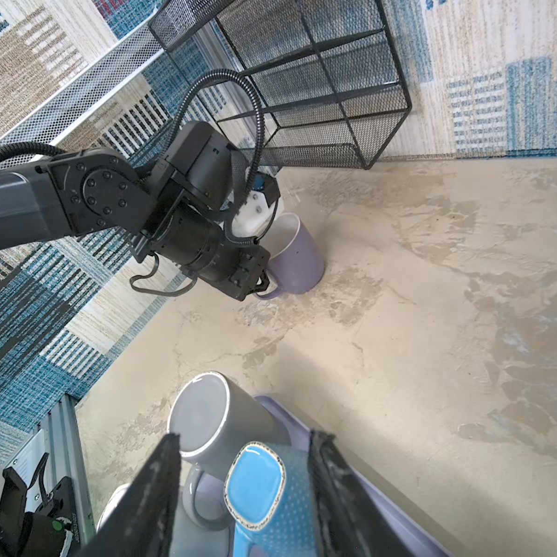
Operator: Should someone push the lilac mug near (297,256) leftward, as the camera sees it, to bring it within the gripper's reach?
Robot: Yes.
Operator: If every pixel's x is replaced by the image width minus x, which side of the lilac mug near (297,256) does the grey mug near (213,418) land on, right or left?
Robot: Right.
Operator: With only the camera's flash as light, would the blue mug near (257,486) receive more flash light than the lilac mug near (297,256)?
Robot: Yes.
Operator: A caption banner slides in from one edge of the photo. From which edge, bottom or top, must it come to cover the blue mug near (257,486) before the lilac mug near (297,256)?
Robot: Bottom.
